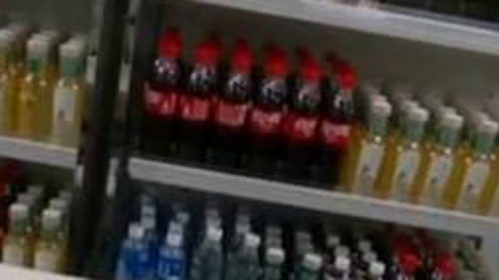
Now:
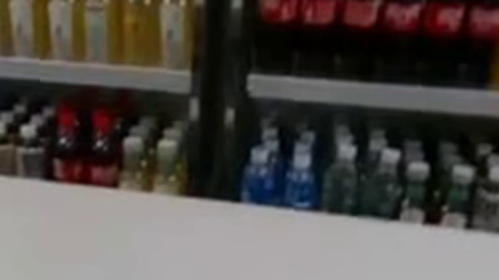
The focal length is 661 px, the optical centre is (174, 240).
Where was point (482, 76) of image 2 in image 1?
[330, 178]
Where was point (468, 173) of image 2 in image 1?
[317, 260]
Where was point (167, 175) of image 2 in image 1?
[50, 242]
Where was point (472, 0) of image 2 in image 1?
[323, 114]
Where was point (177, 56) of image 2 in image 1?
[67, 134]
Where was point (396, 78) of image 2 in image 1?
[259, 173]
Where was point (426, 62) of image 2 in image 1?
[285, 162]
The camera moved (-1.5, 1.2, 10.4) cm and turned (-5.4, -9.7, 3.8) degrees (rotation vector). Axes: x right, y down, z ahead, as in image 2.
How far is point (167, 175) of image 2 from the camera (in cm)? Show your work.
Same point in image 1: (50, 242)
Lens distortion: small
With the camera's turn undone = (50, 242) rotated by (5.4, 9.7, -3.8) degrees = (161, 184)
Disparity in y = 184 - 175 = 9 px, too small to triangulate
Estimated depth ≈ 134.8 cm
